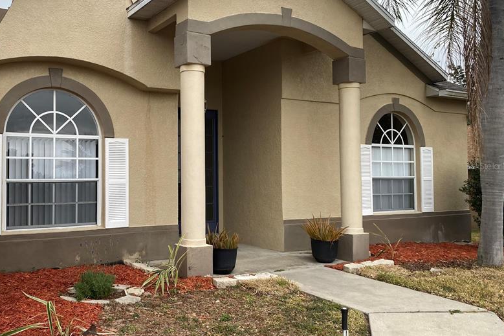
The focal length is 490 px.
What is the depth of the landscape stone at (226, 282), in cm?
664.1
